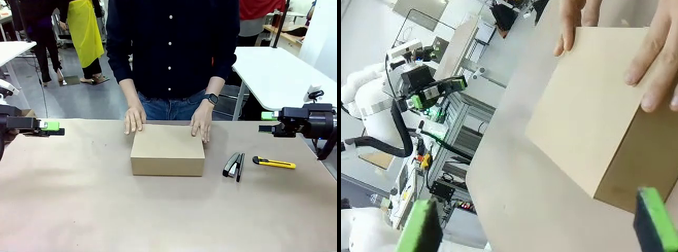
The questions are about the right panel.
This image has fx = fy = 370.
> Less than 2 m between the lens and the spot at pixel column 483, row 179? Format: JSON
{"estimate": true}
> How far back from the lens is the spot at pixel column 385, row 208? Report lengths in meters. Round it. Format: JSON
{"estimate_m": 2.6}
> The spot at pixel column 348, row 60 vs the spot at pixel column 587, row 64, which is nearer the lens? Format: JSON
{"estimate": "spot at pixel column 587, row 64"}
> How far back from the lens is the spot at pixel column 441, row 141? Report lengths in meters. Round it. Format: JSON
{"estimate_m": 2.2}
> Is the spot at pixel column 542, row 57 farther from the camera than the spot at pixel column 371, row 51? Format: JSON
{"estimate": false}
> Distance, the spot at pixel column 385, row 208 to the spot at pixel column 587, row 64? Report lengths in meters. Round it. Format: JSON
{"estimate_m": 2.5}
